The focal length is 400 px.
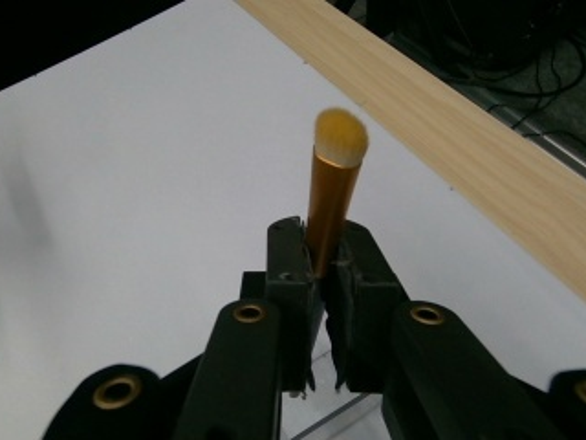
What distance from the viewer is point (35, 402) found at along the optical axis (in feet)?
0.858

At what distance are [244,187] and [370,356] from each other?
269 mm

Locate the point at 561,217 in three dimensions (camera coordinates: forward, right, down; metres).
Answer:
(0.316, 0.207, -0.002)

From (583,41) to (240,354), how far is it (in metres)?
1.738

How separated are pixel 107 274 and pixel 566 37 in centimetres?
164.9

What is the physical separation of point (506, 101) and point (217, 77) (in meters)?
1.162

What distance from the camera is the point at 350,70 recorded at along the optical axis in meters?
0.427

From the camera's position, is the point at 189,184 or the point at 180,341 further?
the point at 189,184

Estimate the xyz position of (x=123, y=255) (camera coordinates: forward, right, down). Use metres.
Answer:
(0.315, -0.137, 0.029)

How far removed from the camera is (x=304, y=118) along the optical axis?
36.8 cm

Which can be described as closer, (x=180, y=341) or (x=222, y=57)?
(x=180, y=341)

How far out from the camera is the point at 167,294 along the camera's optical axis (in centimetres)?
29.2

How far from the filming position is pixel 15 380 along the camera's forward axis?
27.1 cm

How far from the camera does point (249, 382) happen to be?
5.6cm

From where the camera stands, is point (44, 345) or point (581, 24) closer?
point (44, 345)

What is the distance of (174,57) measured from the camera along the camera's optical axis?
17.18 inches

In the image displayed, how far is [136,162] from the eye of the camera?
0.366m

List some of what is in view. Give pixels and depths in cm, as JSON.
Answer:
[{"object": "wooden strip", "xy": [471, 156], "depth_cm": 35.4}]
